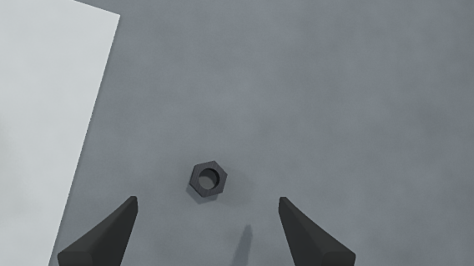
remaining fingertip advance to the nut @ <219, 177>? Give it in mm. 28mm
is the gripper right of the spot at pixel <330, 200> no
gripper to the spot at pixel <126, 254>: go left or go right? left
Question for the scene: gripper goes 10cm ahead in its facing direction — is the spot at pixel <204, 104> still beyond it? no
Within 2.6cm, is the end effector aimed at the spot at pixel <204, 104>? no
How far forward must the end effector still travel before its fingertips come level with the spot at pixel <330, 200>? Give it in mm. 40mm
